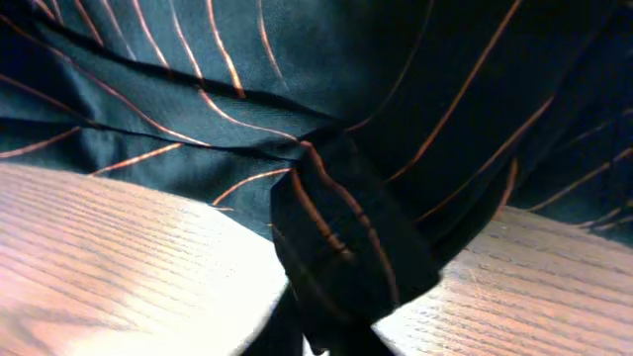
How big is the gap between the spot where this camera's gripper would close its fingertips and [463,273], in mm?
45

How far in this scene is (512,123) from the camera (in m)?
0.08

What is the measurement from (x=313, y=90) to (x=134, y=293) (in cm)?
12.4

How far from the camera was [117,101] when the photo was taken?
104 mm

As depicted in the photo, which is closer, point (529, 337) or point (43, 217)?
point (529, 337)

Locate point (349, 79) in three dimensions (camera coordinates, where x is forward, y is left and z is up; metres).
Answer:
(0.084, -0.009, 0.025)

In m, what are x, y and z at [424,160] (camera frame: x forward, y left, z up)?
(0.087, -0.030, 0.004)

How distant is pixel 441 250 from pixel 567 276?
0.111 feet

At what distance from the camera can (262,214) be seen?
0.10m

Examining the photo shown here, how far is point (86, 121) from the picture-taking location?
11.1 centimetres

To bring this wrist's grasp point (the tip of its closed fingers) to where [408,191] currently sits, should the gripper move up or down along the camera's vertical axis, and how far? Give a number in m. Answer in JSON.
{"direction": "up", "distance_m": 0.031}

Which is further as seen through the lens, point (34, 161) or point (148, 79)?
point (34, 161)

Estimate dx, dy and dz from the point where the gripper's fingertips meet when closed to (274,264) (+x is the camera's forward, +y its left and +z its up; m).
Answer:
(0.019, 0.014, 0.004)

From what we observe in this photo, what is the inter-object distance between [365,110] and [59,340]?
0.22 metres

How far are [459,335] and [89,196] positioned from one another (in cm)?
14.3

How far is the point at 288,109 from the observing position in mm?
92

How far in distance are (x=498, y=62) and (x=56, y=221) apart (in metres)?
0.17

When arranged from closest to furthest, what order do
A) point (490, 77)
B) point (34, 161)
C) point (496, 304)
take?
point (490, 77) → point (496, 304) → point (34, 161)

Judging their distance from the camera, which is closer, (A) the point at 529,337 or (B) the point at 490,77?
(B) the point at 490,77

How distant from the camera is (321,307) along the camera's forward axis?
72 mm

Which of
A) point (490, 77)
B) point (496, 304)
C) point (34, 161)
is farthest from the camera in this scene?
point (34, 161)

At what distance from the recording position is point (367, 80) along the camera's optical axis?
0.273 feet

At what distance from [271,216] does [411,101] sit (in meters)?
0.05

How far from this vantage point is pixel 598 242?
81mm

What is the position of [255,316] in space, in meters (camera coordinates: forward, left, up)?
(0.128, 0.023, -0.056)

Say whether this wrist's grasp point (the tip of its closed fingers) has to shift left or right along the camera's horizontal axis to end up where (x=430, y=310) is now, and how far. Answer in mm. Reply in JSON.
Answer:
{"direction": "right", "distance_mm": 39}

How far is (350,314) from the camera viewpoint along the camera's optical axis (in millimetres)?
72
